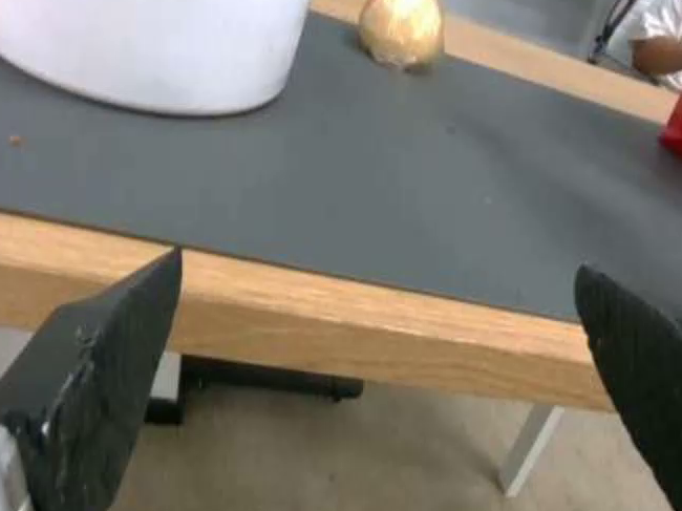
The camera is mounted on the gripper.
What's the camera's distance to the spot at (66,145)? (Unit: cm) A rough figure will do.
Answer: ~25 cm
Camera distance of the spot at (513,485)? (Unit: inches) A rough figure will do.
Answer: ~48 in
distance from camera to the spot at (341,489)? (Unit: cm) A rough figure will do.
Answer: ~112 cm
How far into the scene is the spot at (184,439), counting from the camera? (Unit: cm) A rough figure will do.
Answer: ~110 cm
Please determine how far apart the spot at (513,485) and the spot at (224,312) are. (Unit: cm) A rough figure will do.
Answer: ~118 cm
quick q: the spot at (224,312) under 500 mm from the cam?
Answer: Yep
